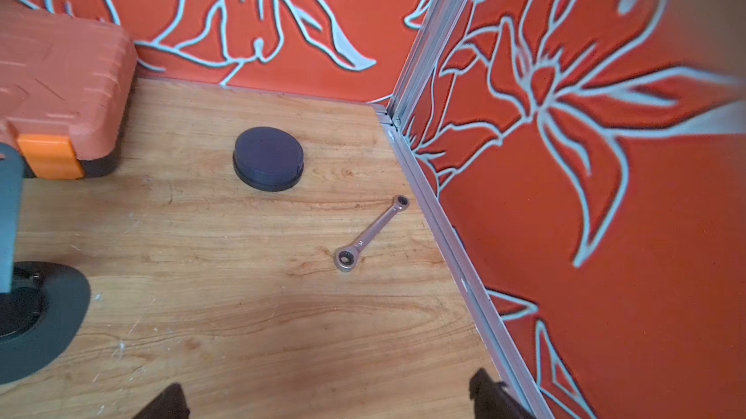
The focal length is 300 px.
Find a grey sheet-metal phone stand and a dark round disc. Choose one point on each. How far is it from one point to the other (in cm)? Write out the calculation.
Grey sheet-metal phone stand: at (8, 320), depth ≈ 20.3 cm
Dark round disc: at (269, 152), depth ≈ 34.6 cm
Difference across the image ≈ 20.5 cm
Depth difference = 34.6 - 20.3 = 14.3 cm
Straight-line distance = √(difference across the image² + depth difference²) = √(20.5² + 14.3²) = 25.0 cm
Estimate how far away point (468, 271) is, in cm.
38.3
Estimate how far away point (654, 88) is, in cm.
23.0
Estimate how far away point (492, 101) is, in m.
0.370
